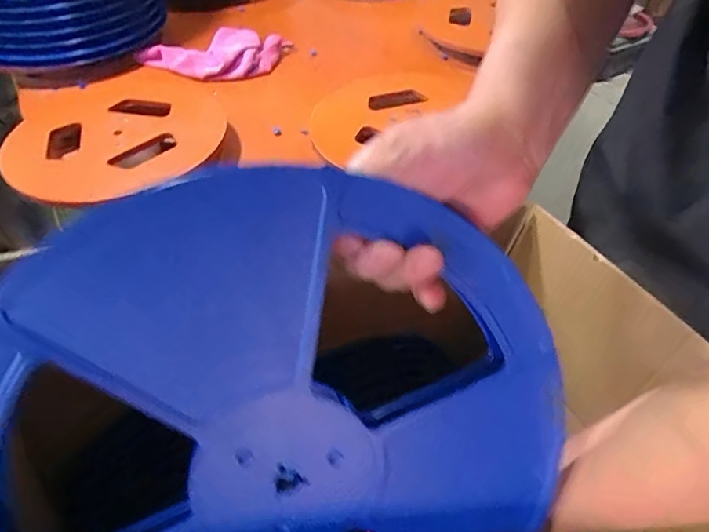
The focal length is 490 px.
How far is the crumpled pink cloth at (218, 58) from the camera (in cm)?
84.5
